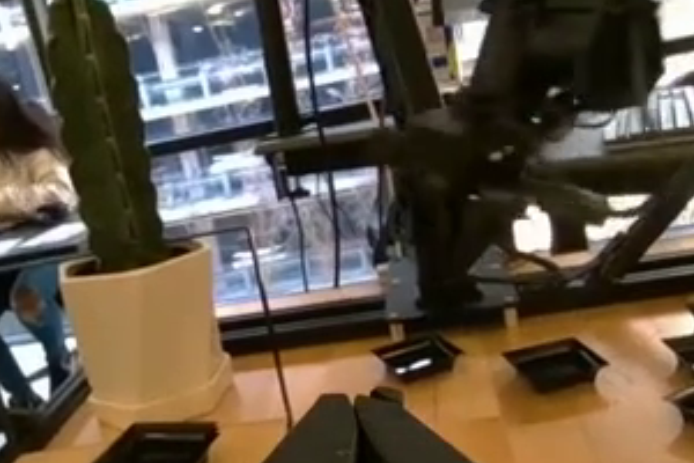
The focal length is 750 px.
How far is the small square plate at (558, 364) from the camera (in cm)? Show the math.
Real span ≈ 6.3 cm
Opposite edges: (519, 374), (598, 356)
Span in the image = √((598 - 519)² + (374 - 356)²) = 81 px
Depth = focal length · real span / span in the image = 750 · 6.3 / 81 = 58.3 cm
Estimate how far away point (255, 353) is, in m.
0.762
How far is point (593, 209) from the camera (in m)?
0.504
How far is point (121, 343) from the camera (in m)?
0.614
